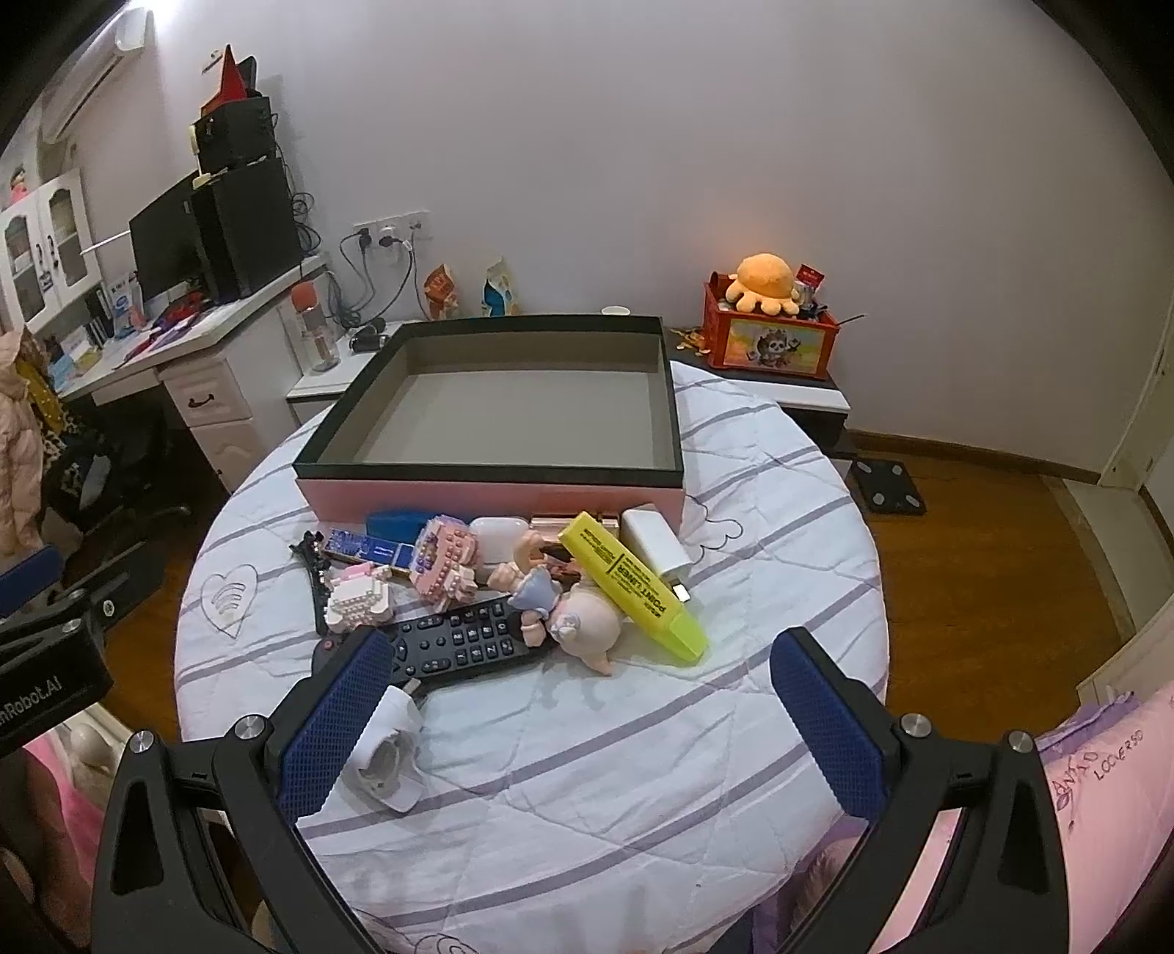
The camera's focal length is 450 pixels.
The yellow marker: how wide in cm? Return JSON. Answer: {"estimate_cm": 2.5}
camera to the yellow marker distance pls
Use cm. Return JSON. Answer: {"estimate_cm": 23.4}
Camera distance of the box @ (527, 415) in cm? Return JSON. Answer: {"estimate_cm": 40.5}
